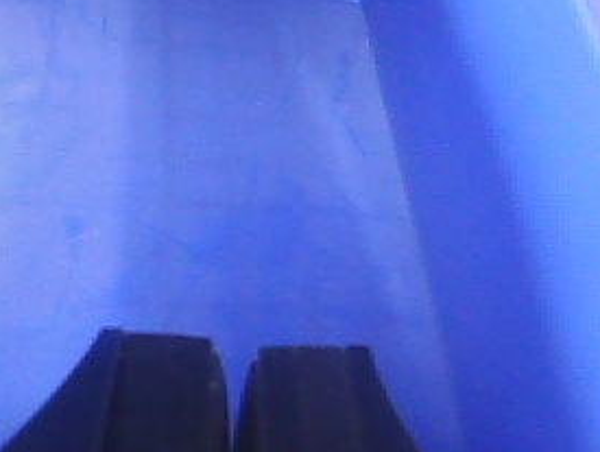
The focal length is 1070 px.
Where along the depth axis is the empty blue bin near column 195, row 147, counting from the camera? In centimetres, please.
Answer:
54.1 cm
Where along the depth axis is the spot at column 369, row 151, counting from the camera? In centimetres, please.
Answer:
56.6 cm
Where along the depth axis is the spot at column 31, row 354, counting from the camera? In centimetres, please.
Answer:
43.4 cm
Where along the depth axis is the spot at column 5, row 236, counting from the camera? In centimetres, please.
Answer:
47.4 cm
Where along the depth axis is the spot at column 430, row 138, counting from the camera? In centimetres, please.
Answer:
52.2 cm
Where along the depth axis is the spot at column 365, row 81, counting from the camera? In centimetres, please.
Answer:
60.6 cm
